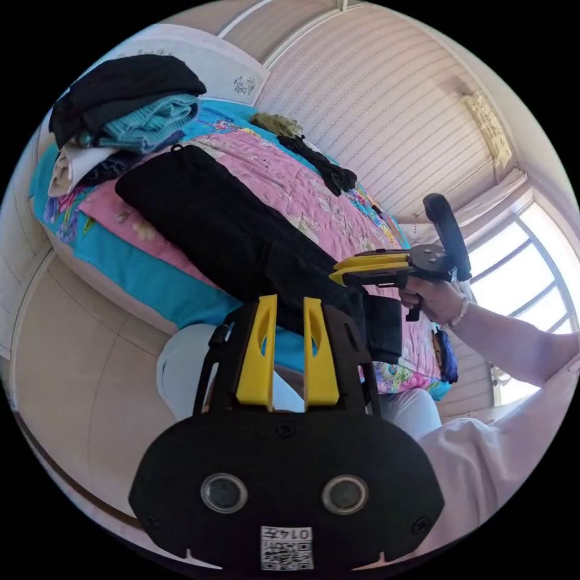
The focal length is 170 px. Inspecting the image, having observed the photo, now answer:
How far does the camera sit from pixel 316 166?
3.082 feet

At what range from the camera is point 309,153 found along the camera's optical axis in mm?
972

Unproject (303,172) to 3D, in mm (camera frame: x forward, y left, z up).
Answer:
(714, -52, 612)

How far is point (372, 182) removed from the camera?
6.158ft

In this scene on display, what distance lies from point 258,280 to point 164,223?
7.28 inches

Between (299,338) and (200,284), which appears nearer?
(200,284)

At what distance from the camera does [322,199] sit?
695 mm

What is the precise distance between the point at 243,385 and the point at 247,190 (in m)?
0.36

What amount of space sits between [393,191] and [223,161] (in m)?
2.45

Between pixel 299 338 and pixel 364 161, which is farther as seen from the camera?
pixel 364 161

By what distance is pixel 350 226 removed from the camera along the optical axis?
0.75 m

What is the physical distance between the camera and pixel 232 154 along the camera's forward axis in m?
0.45

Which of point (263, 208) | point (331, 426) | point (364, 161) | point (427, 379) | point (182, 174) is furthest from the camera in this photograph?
point (364, 161)

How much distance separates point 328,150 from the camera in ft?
5.43

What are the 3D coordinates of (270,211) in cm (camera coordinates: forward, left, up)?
(34.6, 4.9, 18.5)

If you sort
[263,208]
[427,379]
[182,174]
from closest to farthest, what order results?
1. [182,174]
2. [263,208]
3. [427,379]

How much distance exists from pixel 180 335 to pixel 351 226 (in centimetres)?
79.8

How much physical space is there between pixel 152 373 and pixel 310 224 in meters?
0.86

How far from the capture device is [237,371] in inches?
2.69

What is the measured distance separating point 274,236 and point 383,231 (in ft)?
4.06

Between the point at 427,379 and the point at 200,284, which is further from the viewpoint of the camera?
the point at 427,379

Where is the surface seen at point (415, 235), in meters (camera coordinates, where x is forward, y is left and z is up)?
(2.074, -1.842, 0.911)
